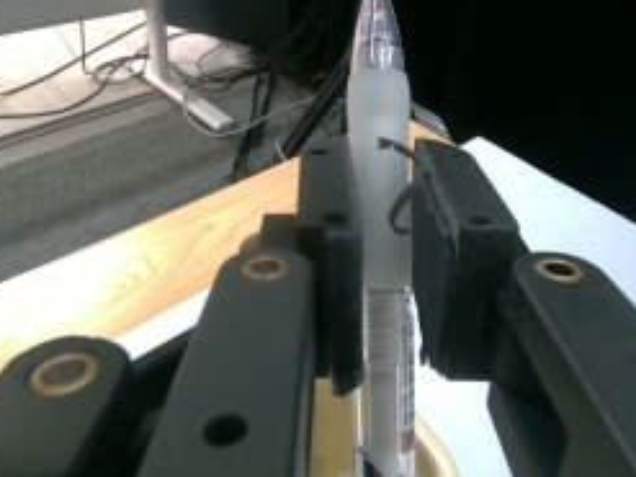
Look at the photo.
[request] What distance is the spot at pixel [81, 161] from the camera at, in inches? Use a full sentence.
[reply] In this image, the depth of the spot at pixel [81, 161] is roughly 58.9 inches.
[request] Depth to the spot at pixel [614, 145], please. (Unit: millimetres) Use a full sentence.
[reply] The camera is separated from the spot at pixel [614, 145] by 1120 millimetres.
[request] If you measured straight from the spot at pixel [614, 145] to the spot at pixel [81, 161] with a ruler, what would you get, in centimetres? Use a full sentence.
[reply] The spot at pixel [614, 145] and the spot at pixel [81, 161] are 128.7 centimetres apart.
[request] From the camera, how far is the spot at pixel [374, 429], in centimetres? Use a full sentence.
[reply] The depth of the spot at pixel [374, 429] is 9.9 centimetres.
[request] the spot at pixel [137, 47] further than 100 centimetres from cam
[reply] yep
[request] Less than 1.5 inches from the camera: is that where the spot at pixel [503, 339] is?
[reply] nope
